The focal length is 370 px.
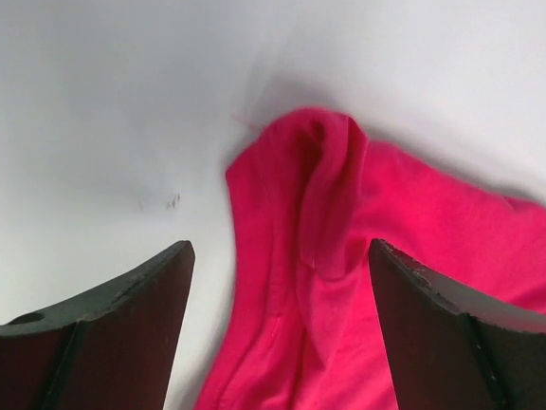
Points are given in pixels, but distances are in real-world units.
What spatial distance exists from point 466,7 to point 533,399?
155 millimetres

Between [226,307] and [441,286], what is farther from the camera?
[226,307]

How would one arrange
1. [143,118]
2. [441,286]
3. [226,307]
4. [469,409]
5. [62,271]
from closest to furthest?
[469,409], [441,286], [143,118], [62,271], [226,307]

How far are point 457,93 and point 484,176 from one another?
0.051 metres

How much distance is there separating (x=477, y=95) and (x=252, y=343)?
0.171m

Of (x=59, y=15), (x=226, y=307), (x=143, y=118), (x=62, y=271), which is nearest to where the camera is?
(x=59, y=15)

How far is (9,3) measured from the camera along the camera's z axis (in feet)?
0.406

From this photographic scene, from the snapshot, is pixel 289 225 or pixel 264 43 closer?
pixel 264 43

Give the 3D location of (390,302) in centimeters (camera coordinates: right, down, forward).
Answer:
(3.9, 3.2, 12.3)

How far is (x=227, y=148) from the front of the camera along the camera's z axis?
0.161 meters

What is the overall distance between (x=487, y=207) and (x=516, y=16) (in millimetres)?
93

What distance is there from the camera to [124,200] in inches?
6.39

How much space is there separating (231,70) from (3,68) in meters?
0.080

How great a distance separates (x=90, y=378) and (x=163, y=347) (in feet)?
0.143

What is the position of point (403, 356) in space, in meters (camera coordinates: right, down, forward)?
(0.039, 0.045, 0.111)

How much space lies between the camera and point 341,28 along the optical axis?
0.148m

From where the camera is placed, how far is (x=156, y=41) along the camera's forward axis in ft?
0.450

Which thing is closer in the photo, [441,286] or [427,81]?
[441,286]

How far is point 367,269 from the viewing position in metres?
0.190

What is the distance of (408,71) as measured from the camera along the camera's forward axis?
161 millimetres

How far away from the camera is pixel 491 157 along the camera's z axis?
0.624ft

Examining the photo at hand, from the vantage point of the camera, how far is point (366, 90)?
0.529 feet

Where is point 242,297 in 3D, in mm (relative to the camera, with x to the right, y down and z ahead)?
(-16, 48, 196)
